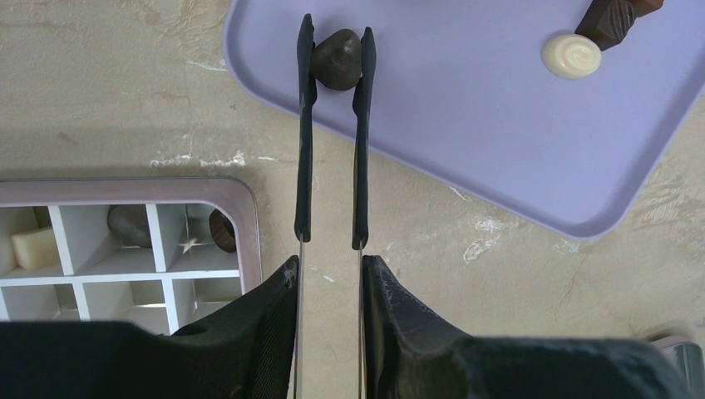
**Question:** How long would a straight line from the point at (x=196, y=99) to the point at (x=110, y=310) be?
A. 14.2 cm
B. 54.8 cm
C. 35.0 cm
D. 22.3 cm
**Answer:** A

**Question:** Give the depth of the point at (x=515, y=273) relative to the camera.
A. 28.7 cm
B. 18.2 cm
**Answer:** A

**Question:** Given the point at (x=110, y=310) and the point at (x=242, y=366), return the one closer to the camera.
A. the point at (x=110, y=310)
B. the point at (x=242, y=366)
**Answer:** B

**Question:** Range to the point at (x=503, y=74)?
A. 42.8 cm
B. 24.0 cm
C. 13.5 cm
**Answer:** B

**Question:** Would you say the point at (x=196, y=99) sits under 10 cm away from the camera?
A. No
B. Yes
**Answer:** A

